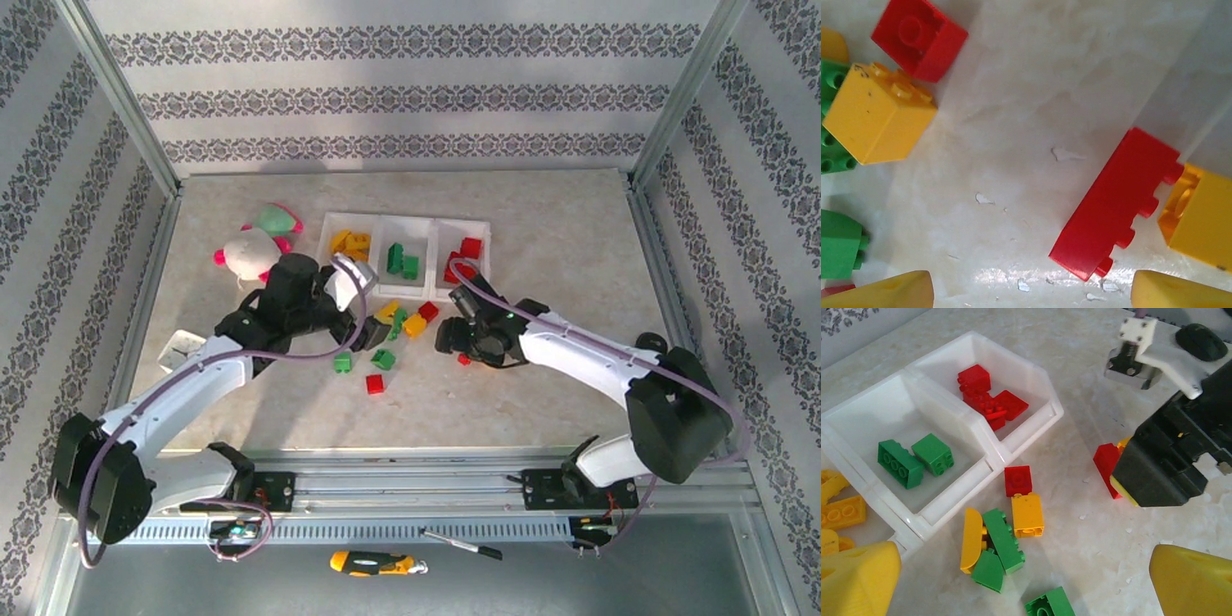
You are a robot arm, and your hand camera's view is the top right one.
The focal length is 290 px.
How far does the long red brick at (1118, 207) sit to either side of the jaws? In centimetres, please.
From here, 3.3 cm to the right.

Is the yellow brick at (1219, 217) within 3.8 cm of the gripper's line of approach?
nope

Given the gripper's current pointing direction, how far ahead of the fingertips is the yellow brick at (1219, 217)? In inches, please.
About 0.6 in along the axis.

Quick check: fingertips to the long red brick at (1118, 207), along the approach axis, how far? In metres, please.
Around 0.025 m to go.

